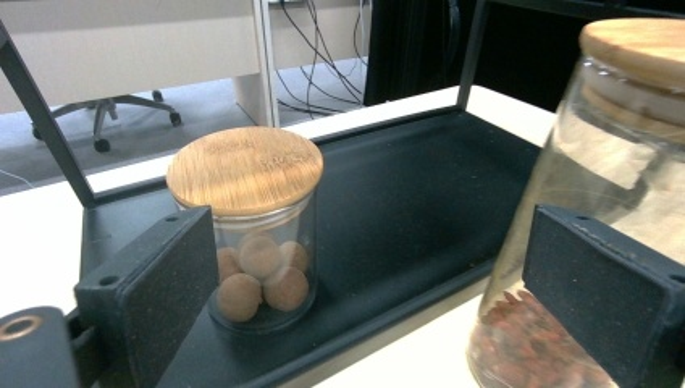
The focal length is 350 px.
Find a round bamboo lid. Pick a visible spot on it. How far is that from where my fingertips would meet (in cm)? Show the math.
Where the fingertips would meet: pixel (372, 217), depth ≈ 11.4 cm
Round bamboo lid: pixel (247, 168), depth ≈ 15.0 cm
Forward = object depth - fingertip depth = 15.0 - 11.4 = 3.6 cm
Right of the fingertips ≈ -5.0 cm
Down from the fingertips ≈ -1.8 cm
Total distance = √(forward² + right² + down²) = √(3.6² + (-5.0)² + (-1.8)²) = 6.4 cm
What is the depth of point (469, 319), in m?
0.201
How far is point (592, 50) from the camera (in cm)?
9.2
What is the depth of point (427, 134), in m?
0.368
